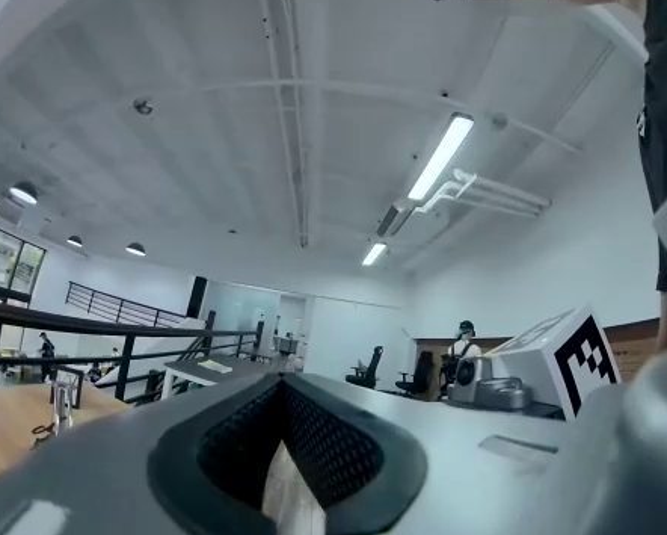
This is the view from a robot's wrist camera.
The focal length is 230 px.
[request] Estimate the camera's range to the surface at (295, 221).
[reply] 4.99 metres
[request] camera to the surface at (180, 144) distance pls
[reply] 2.71 metres
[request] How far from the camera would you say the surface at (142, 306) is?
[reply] 4.89 metres
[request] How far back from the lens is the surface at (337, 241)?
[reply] 5.48 metres
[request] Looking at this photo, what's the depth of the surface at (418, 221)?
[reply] 3.02 metres
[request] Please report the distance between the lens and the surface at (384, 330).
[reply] 5.62 metres
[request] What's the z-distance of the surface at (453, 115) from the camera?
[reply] 1.57 metres
